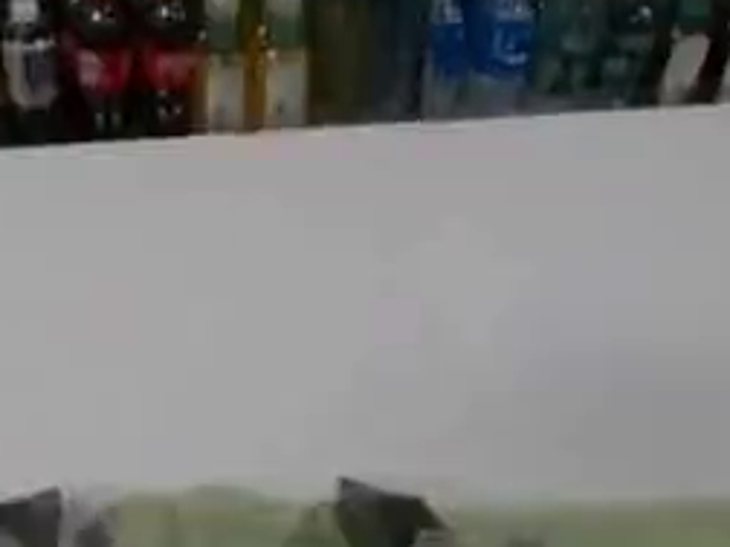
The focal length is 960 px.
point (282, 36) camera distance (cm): 110
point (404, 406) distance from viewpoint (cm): 27
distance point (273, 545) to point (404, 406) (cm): 6
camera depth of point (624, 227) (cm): 35
